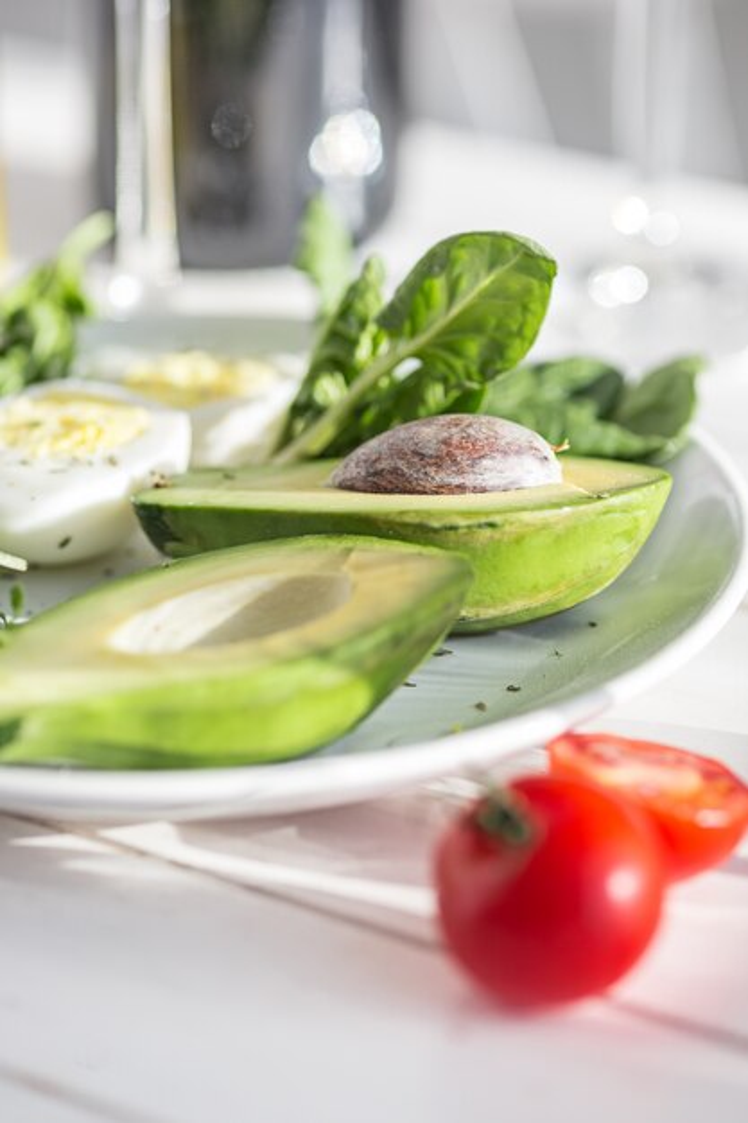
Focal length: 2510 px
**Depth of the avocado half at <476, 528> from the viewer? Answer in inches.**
17.7

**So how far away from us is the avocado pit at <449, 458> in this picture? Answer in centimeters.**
46.7

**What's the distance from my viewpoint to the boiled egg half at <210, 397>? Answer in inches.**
23.2

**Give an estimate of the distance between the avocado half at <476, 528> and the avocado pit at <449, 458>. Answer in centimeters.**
2.3

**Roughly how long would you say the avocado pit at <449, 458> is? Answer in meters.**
0.041

